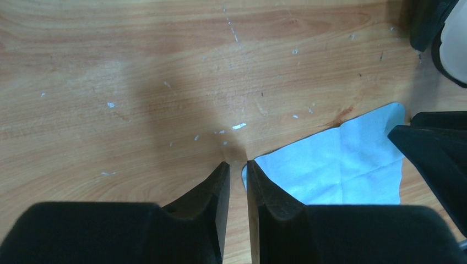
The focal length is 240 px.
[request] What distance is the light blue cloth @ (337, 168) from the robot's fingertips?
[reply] 3.3 inches.
